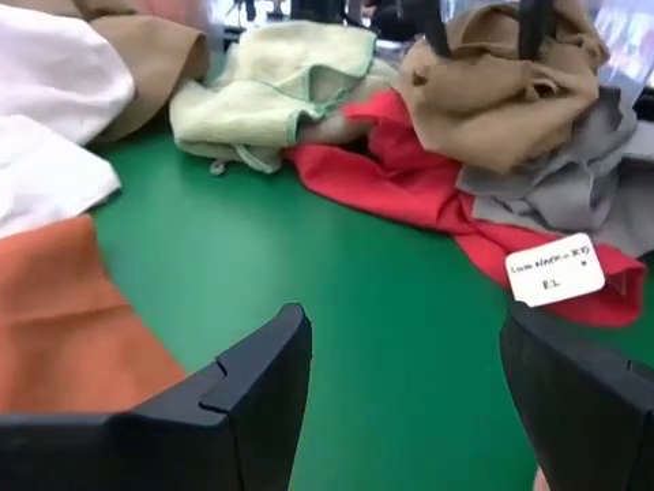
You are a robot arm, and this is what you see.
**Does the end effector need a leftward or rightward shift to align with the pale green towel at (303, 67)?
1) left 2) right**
1

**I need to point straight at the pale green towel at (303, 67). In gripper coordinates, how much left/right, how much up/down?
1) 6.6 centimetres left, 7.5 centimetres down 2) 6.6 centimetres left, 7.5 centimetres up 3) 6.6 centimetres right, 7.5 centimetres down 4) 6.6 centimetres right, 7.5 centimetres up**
2

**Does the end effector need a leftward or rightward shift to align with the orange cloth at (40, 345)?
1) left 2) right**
1

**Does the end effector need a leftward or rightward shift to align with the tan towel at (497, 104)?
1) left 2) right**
2

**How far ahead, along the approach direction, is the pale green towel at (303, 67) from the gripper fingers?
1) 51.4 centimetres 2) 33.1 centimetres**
2

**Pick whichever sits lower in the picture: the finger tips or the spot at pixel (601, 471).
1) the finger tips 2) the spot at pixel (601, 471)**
2

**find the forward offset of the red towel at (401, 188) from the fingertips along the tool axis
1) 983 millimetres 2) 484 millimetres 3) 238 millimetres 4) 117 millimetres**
3

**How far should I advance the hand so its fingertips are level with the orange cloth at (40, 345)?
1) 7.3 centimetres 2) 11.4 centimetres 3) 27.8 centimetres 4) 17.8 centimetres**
1

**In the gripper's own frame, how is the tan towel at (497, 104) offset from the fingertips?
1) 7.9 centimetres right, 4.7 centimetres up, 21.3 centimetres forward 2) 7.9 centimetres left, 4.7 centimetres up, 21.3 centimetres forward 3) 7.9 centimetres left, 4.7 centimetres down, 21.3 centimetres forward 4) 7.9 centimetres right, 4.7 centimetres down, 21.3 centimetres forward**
1

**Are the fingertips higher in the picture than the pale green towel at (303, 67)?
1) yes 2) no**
2

